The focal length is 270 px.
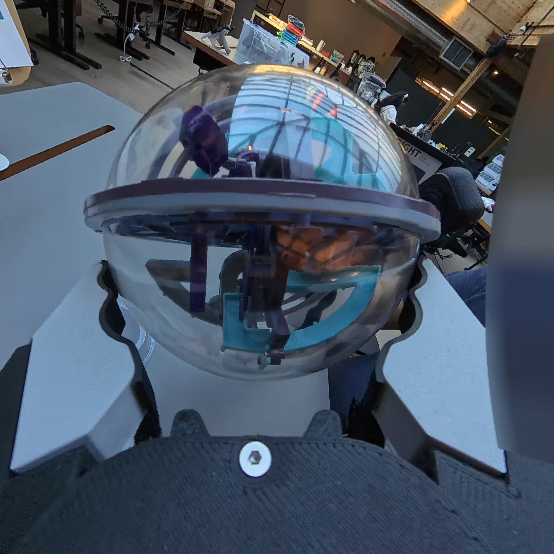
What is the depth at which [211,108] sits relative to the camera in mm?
99

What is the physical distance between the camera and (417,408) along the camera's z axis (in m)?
0.064

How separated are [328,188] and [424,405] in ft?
0.191

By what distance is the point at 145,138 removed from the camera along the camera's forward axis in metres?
0.103

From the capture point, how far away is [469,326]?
86 mm

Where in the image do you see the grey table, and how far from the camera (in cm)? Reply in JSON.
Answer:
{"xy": [10, 244], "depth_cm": 33.3}

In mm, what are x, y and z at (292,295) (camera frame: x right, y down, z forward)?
(6, 6, 97)

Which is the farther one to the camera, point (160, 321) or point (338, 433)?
point (160, 321)

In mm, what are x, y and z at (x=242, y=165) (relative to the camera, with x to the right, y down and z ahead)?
(-12, -39, 92)

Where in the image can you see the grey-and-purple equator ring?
(255, 200)

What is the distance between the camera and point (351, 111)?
10.8cm

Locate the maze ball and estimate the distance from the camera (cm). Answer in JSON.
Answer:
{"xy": [260, 220], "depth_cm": 8.1}

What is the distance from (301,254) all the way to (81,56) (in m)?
3.760

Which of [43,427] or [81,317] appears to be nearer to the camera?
[43,427]

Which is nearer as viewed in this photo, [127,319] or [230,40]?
[127,319]

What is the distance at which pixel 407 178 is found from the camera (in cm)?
11.3

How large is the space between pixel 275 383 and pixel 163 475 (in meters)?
0.368

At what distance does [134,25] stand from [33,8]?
1.008 m

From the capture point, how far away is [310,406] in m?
0.400

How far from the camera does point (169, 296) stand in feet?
0.319
